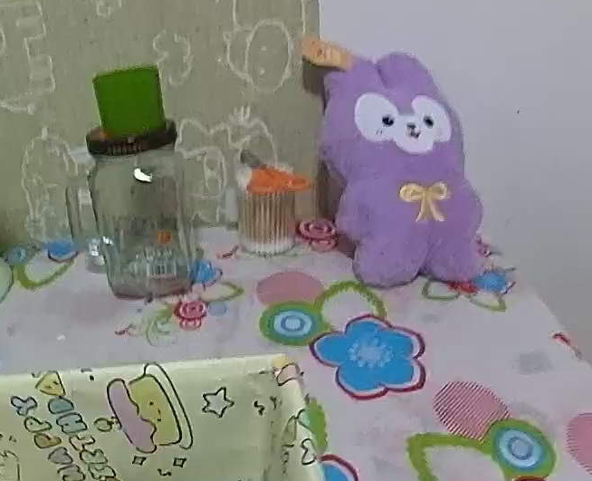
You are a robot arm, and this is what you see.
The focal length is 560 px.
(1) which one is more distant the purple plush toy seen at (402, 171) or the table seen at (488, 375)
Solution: purple plush toy
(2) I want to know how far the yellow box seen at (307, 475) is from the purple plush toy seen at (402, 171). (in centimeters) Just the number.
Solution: 32.9
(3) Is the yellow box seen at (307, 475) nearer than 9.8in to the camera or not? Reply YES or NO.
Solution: YES.
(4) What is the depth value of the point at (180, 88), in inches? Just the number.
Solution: 20.7
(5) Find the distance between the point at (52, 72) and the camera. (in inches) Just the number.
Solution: 19.4
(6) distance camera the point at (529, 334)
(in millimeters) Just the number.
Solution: 417
